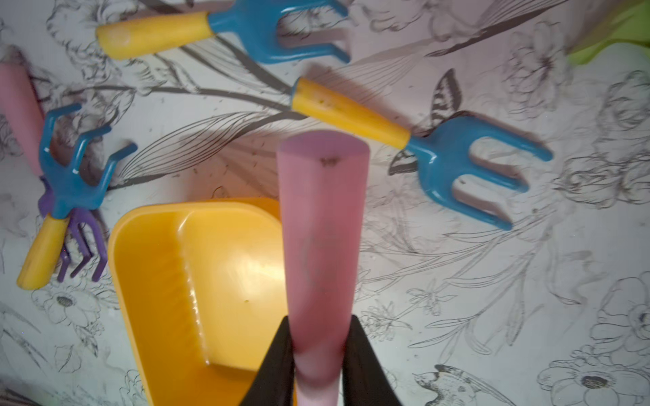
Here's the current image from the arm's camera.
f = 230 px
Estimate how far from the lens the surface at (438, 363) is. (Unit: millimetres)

Maybe 246mm.

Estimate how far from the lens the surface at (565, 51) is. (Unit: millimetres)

Maybe 173mm.

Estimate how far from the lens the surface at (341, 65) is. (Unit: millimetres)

Maybe 196mm.

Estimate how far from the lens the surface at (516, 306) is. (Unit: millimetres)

Maybe 222mm.

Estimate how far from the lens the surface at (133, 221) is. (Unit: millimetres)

Maybe 182mm.

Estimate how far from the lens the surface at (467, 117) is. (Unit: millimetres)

Maybe 187mm.

